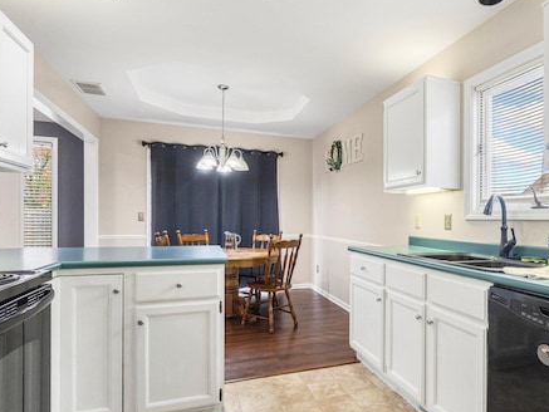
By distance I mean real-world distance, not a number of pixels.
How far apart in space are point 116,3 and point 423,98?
2051 mm

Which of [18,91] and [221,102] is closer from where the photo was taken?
[18,91]

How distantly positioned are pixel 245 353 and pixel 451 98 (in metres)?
2.54

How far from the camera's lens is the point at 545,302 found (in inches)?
45.1

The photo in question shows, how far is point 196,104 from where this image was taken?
4876mm

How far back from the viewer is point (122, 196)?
511 cm

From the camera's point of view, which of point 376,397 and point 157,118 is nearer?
point 376,397

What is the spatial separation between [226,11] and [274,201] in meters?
3.28

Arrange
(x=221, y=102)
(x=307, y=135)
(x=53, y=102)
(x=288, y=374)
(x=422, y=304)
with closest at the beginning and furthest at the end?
1. (x=422, y=304)
2. (x=288, y=374)
3. (x=53, y=102)
4. (x=221, y=102)
5. (x=307, y=135)

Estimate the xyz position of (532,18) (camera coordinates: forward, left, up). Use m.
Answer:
(1.98, -1.47, 1.07)

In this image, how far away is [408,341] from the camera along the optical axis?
1994 mm

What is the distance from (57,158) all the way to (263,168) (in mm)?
2628

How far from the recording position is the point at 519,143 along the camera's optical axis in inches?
82.2

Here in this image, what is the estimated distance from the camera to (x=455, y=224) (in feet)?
8.23

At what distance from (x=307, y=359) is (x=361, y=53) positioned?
2.46 m

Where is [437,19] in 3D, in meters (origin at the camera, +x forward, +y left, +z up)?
(2.36, -1.08, 1.22)

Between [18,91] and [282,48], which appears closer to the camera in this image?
[18,91]

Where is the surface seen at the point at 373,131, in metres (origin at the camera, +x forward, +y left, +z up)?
(3.85, -1.07, 0.79)

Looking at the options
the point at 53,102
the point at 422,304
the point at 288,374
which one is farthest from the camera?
the point at 53,102

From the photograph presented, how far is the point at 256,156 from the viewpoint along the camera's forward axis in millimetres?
5515

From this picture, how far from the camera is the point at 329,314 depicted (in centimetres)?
409

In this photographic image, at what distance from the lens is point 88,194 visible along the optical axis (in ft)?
16.3

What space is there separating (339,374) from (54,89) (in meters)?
3.42
